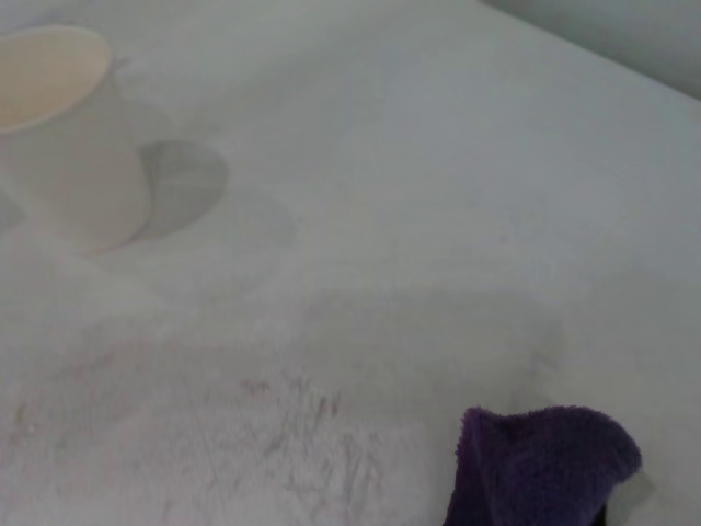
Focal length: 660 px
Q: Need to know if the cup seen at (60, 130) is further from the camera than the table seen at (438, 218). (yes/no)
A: No.
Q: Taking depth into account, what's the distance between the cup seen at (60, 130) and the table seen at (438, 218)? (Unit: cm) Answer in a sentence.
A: The vector from the cup seen at (60, 130) to the table seen at (438, 218) has a length of 18.0 centimetres.
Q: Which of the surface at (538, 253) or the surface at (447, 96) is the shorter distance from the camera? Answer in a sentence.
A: Between the surface at (538, 253) and the surface at (447, 96), the one that comes first in depth is the surface at (538, 253).
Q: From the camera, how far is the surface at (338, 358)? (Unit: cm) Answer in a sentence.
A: The distance between the camera and the surface at (338, 358) comes out to 29.6 centimetres.
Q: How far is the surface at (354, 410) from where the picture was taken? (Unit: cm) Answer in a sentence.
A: The distance between the lens and the surface at (354, 410) is 28.0 centimetres.
